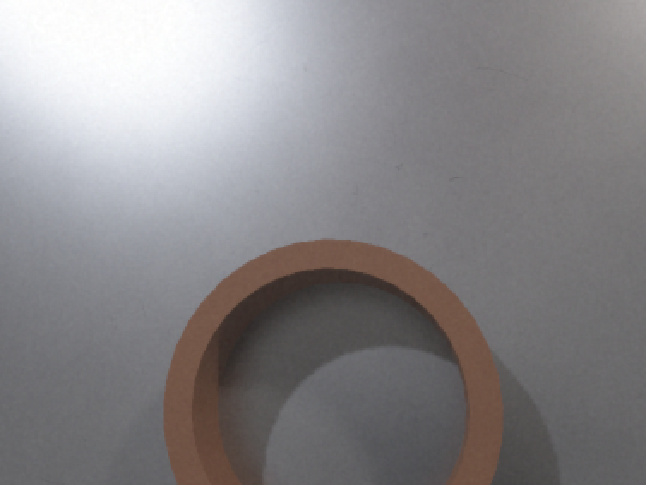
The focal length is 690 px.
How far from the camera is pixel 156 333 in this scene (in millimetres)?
226

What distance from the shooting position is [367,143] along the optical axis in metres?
0.228

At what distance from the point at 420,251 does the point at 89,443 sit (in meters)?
0.122

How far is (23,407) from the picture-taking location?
0.227m

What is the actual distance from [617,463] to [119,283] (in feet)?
0.531

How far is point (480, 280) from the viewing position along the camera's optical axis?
0.698 ft

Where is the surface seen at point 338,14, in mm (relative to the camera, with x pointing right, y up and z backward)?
(5, 79, -240)

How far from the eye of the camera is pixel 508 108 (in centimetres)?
22.3

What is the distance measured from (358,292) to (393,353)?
0.022m

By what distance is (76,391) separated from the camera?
22.6cm

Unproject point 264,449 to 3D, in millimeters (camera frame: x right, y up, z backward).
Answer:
(-18, -63, -212)

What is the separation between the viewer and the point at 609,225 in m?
0.210

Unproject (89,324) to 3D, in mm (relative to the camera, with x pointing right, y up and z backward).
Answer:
(-78, -28, -230)

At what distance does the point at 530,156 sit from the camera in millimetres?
219

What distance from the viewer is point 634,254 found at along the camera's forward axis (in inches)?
8.17
